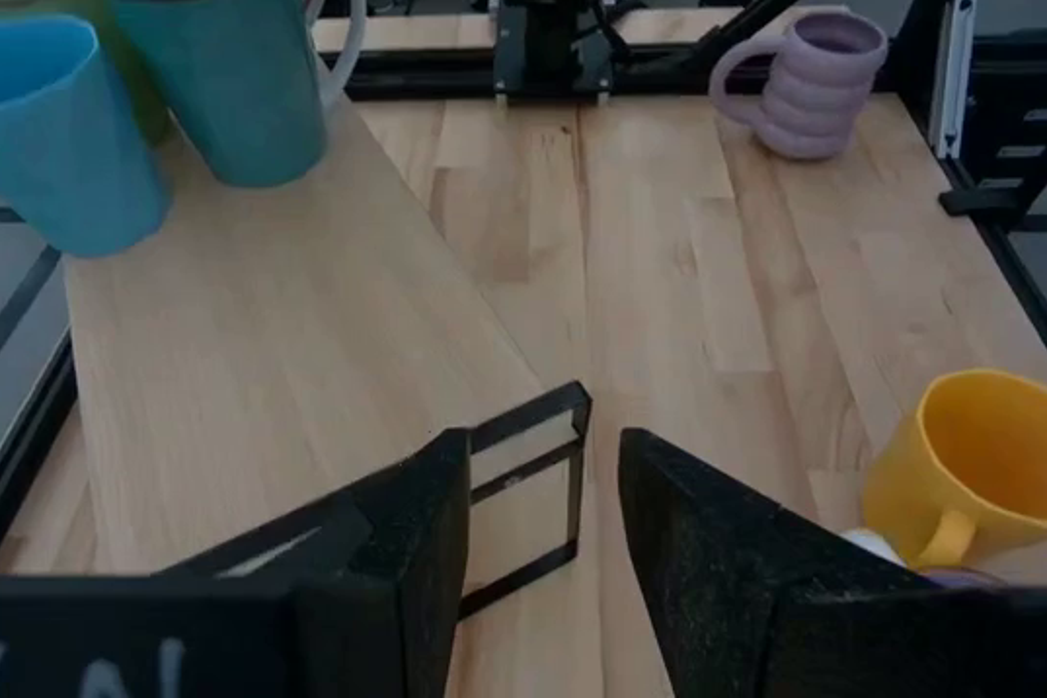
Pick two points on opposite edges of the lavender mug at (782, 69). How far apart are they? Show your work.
Real size ≈ 12.0 cm
Edges: (733, 48), (862, 103)
Size in the image = √((862 - 733)² + (103 - 48)²) = 140 px
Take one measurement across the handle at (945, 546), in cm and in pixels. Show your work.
Real size ≈ 2.9 cm
Edges: (935, 565), (965, 515)
Size in the image = √((965 - 935)² + (565 - 515)²) = 58 px
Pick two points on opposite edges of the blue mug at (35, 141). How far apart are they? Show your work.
Real size ≈ 8.8 cm
Edges: (1, 196), (96, 44)
Size in the image = √((96 - 1)² + (196 - 44)²) = 179 px
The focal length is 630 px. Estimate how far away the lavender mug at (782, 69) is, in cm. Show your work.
Depth = focal length × real size / size in the image = 630 × 12.0 / 140 = 54.0 cm
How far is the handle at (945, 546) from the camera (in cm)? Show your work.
Depth = focal length × real size / size in the image = 630 × 2.9 / 58 = 31.5 cm
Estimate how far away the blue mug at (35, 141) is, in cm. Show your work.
Depth = focal length × real size / size in the image = 630 × 8.8 / 179 = 31.0 cm
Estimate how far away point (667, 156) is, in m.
0.60
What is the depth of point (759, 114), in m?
0.59
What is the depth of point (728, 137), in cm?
61.8
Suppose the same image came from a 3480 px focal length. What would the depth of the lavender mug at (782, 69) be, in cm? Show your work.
Depth = focal length × real size / size in the image = 3480 × 12.0 / 140 = 298.3 cm
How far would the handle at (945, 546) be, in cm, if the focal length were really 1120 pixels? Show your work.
Depth = focal length × real size / size in the image = 1120 × 2.9 / 58 = 56.0 cm
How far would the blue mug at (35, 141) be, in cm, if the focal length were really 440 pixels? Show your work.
Depth = focal length × real size / size in the image = 440 × 8.8 / 179 = 21.6 cm
